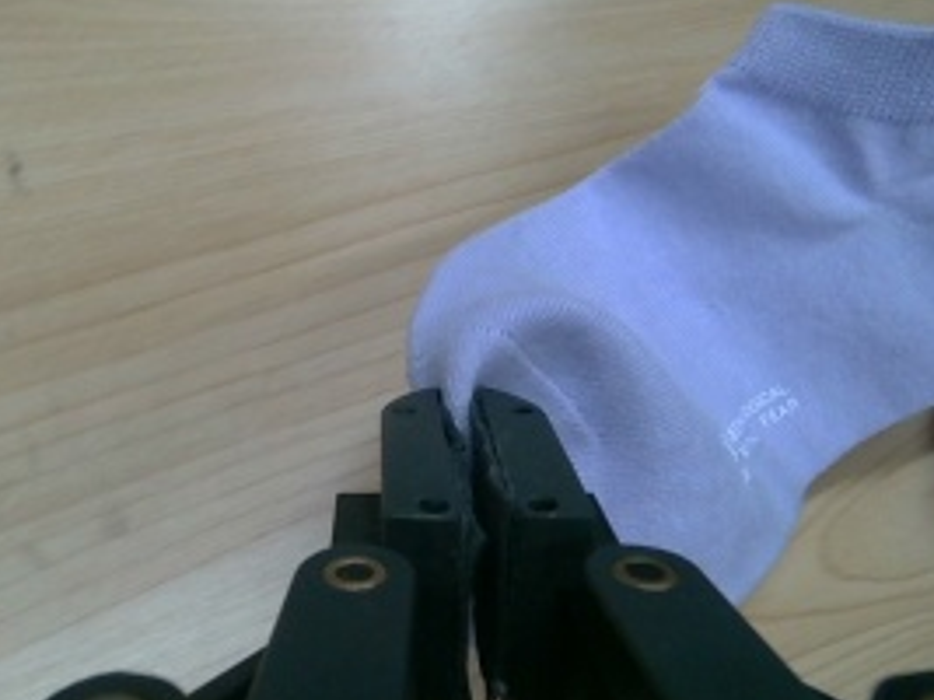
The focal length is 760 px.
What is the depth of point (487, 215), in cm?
21.0
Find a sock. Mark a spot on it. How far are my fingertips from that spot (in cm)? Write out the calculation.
Where the fingertips would meet: pixel (443, 460), depth ≈ 11.4 cm
Sock: pixel (806, 267), depth ≈ 16.4 cm
Forward = object depth − fingertip depth = 16.4 − 11.4 = 5.0 cm
Right of the fingertips ≈ 8.3 cm
Down from the fingertips ≈ -3.8 cm
Total distance = √(forward² + right² + down²) = √(5.0² + 8.3² + (-3.8)²) = 10.4 cm
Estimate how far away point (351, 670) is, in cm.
6.0
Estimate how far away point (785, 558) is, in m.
0.175
